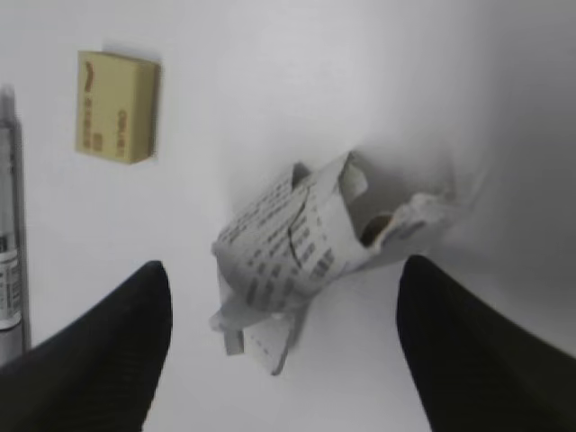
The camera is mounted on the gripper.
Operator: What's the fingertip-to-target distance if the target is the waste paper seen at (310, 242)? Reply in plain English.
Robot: The waste paper seen at (310, 242) sits 2.5 centimetres from the gripper's fingertips.
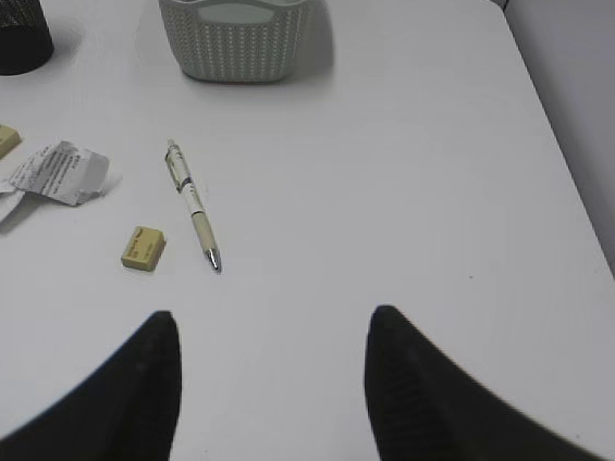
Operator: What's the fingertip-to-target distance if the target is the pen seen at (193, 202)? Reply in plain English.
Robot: The pen seen at (193, 202) sits 32.5 centimetres from the gripper's fingertips.
